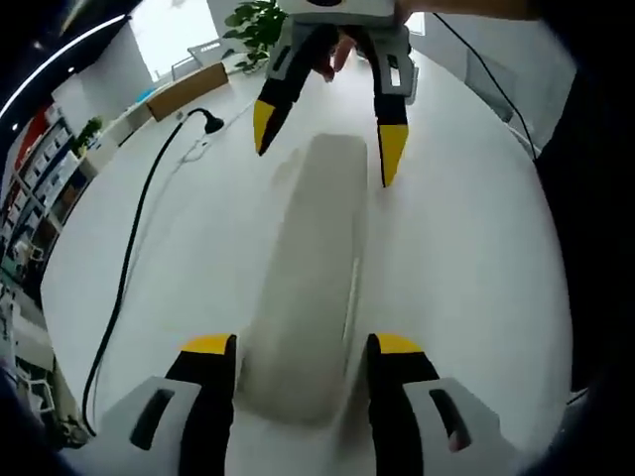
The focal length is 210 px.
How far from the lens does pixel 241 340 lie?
127 millimetres

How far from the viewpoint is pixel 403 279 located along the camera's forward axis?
136mm

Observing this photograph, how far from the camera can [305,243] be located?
0.531ft

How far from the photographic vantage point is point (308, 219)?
0.570 feet

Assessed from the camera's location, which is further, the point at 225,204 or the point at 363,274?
the point at 225,204

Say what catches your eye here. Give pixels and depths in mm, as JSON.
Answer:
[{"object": "closed cutlery case", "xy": [308, 288], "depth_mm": 142}]

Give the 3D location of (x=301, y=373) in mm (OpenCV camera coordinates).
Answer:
(-6, 84, 112)

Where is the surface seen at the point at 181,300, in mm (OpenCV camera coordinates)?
(-110, 52, 148)

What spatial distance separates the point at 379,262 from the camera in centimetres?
14.5

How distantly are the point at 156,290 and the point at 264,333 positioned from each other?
0.395ft

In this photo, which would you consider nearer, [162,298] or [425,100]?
[162,298]

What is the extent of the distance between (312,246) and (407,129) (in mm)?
113

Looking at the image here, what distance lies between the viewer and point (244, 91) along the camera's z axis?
423 mm

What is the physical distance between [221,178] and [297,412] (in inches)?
9.34

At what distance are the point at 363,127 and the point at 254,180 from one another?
0.160m

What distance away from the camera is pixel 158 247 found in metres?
0.183

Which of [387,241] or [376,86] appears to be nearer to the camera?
[376,86]

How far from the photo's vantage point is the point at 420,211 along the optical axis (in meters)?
0.163
